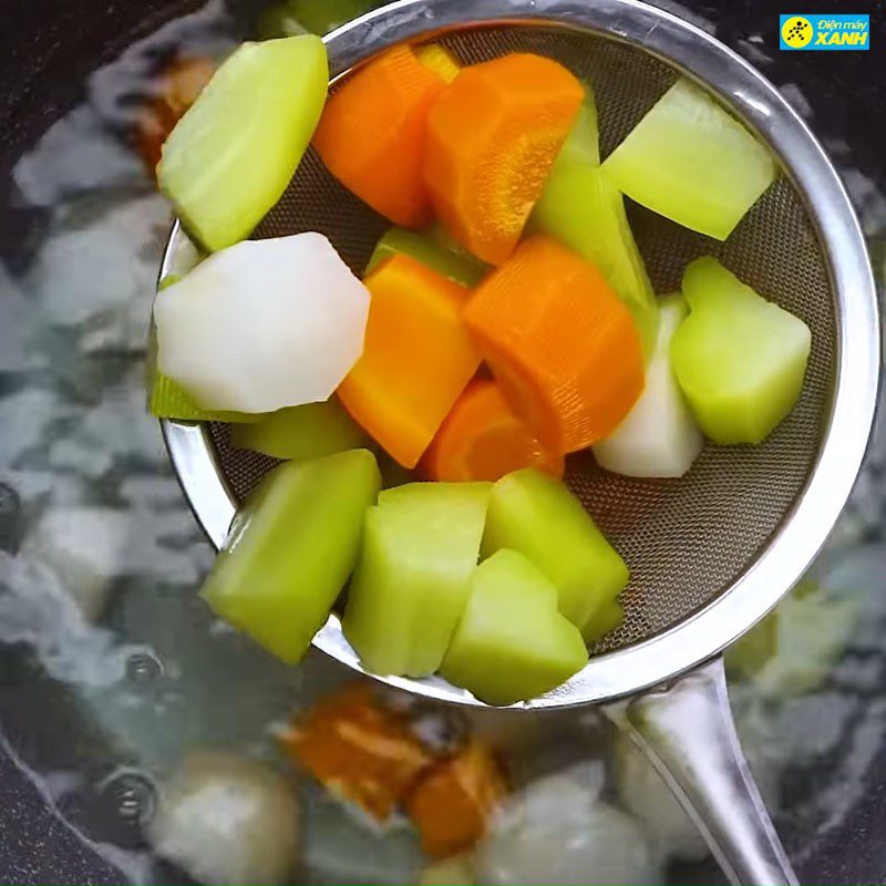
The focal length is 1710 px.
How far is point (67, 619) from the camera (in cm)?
42.4
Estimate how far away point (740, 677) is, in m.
0.425
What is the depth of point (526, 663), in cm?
32.8
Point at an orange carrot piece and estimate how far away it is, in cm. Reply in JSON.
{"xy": [557, 343], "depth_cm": 33.4}
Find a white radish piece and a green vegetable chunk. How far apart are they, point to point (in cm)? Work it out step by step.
White radish piece: pixel (263, 326), depth ≈ 32.1 cm
Green vegetable chunk: pixel (596, 222), depth ≈ 34.5 cm
Gap in the image plane ≈ 6.8 cm
Depth gap = 34.5 − 32.1 = 2.4 cm
Distance = √(gap in the image plane² + depth gap²) = √(6.8² + 2.4²) = 7.2 cm
